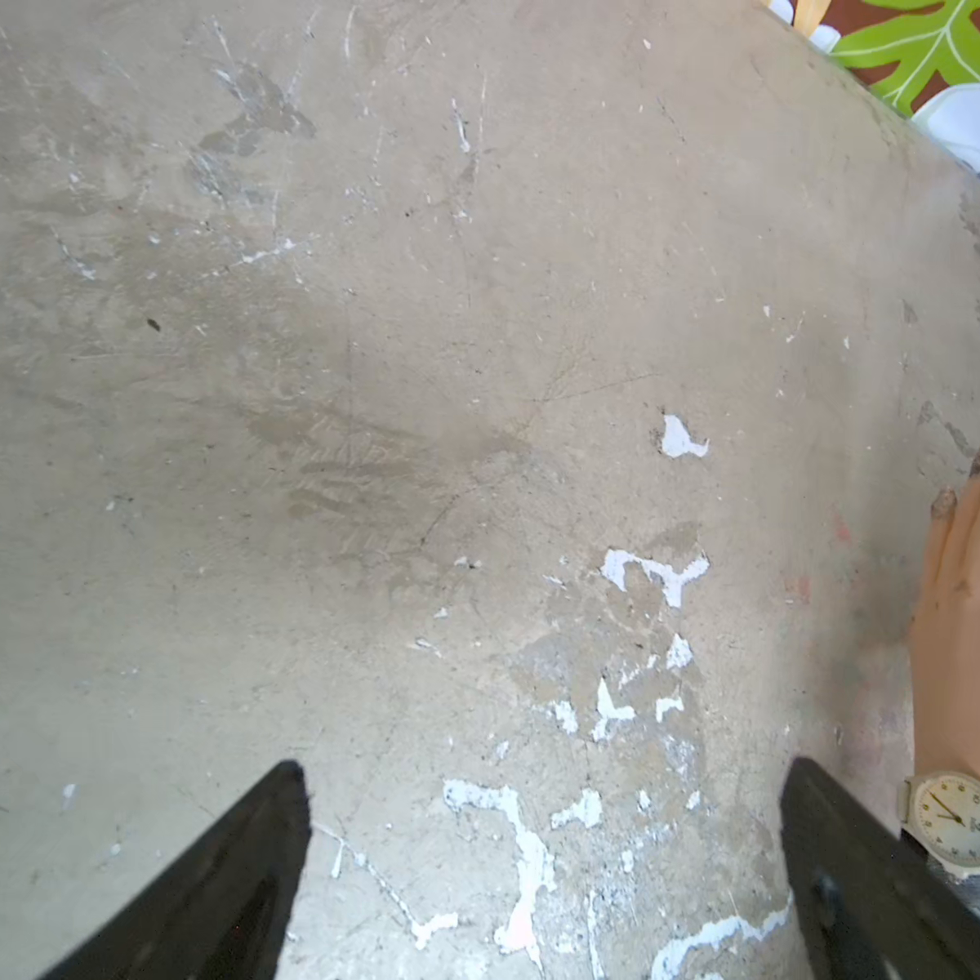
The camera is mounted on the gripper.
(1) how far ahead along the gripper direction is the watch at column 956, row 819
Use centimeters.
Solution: 6.9 centimeters
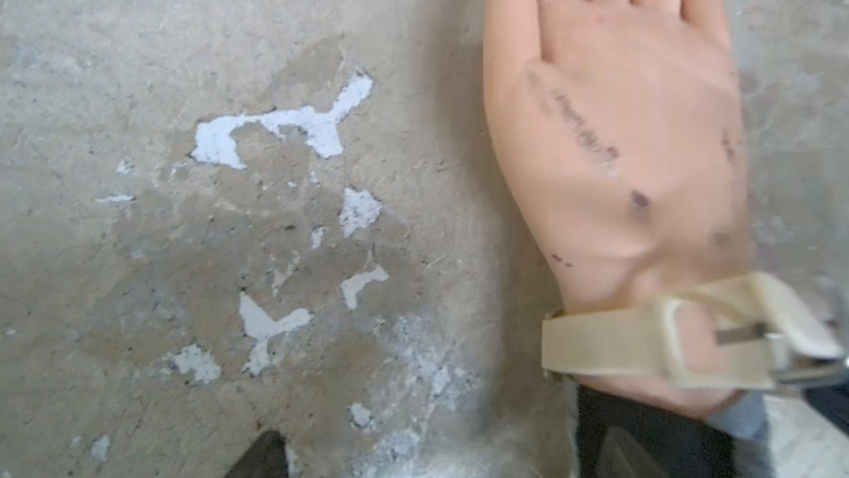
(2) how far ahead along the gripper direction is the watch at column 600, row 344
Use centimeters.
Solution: 3.0 centimeters
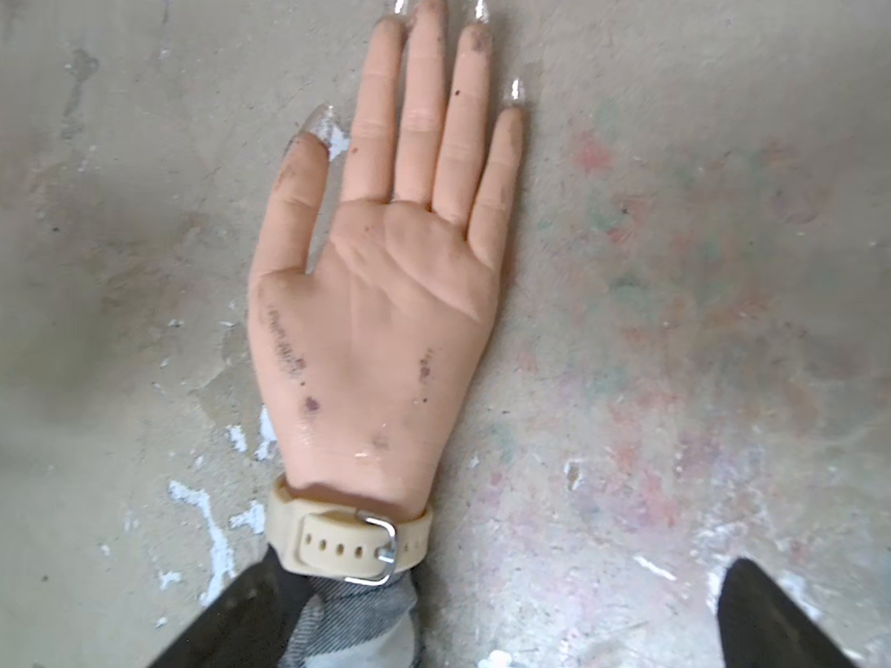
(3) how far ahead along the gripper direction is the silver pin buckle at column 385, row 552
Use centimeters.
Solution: 5.6 centimeters
